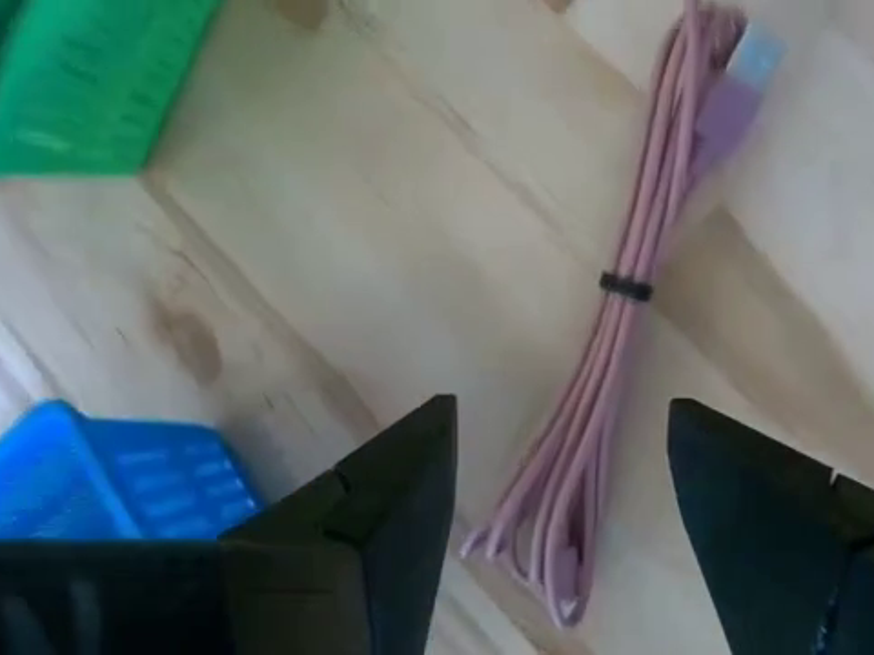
What's the approach distance from the fingertips to the green basket at pixel (x=90, y=66)?

Roughly 88 mm.

The gripper tips — how far from the blue basket at pixel (x=37, y=499)?

It measures 163 mm.

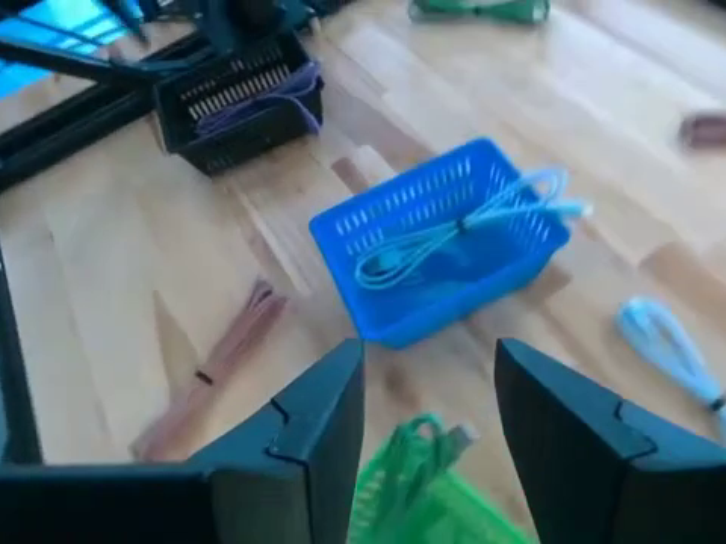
What's the approach distance from the fingertips to the blue basket at pixel (x=469, y=262)?

Roughly 274 mm.

The gripper tips — how far from the green basket at pixel (x=449, y=516)?

It measures 234 mm.

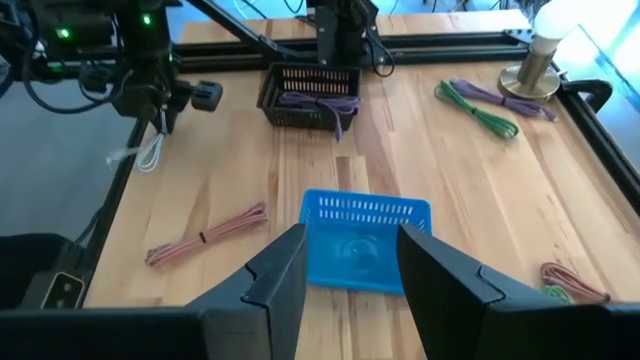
What's the approach distance from the fingertips to the blue basket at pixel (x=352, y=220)?

Roughly 293 mm.

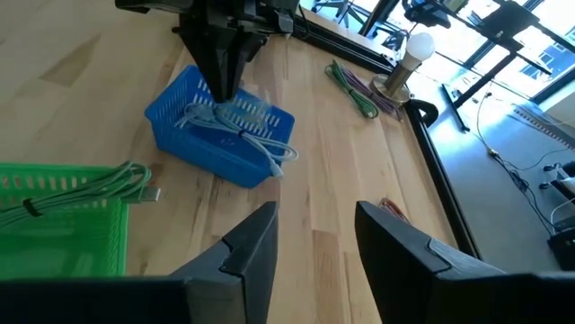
What's the approach distance from the fingertips to the blue basket at pixel (x=212, y=148)?

Roughly 204 mm.

